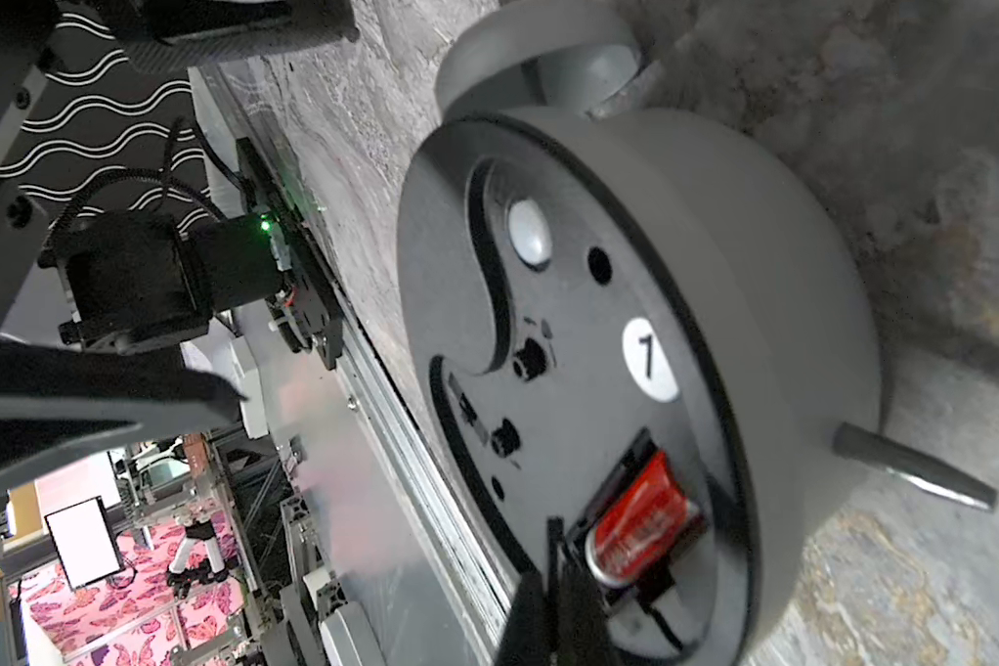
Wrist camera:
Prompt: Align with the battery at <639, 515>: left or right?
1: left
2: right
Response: 2

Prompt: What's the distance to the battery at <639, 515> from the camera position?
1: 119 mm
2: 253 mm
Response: 1

